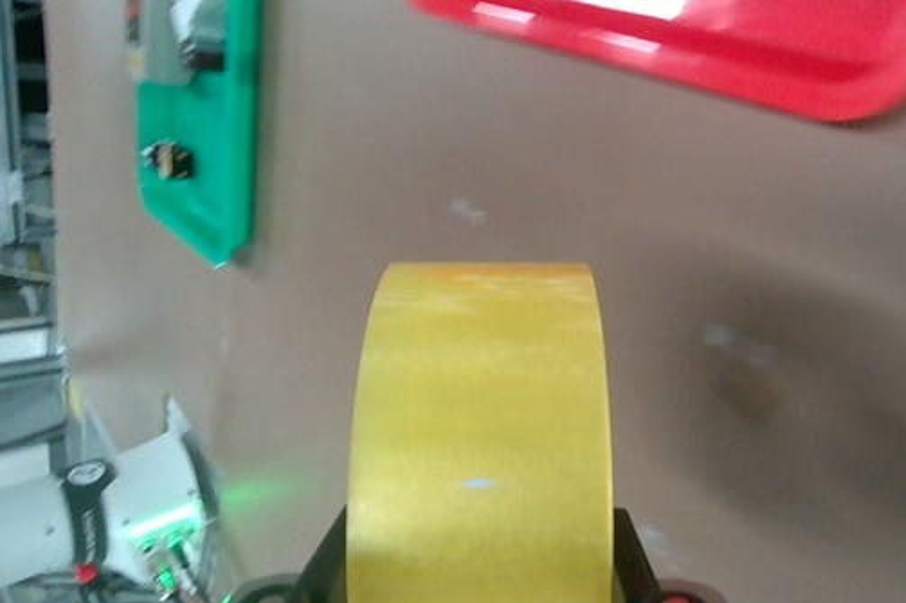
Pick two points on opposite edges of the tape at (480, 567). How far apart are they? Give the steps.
Physical size ≈ 5.3 cm
Edges: (350, 491), (611, 491)
Size in the image = 611 - 350 = 261 px
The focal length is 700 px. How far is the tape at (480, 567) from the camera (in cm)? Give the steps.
Distance = focal length × physical size / size in the image = 700 × 5.3 / 261 = 14.2 cm
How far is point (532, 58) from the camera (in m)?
0.416
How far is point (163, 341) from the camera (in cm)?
96.4
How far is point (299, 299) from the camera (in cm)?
65.9
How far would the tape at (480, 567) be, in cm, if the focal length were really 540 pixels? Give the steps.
Distance = focal length × physical size / size in the image = 540 × 5.3 / 261 = 11.0 cm
